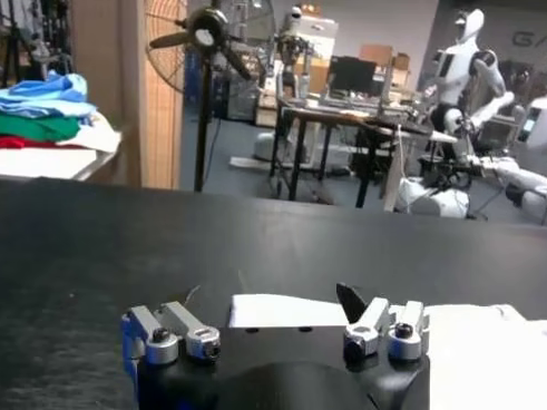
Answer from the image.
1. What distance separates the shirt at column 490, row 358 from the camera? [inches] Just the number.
11.9
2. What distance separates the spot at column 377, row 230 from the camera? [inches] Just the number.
22.3
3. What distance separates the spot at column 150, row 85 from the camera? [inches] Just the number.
67.9
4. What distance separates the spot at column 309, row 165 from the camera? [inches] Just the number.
153.5
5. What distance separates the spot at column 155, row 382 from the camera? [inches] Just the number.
5.8
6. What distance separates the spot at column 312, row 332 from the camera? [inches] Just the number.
6.9
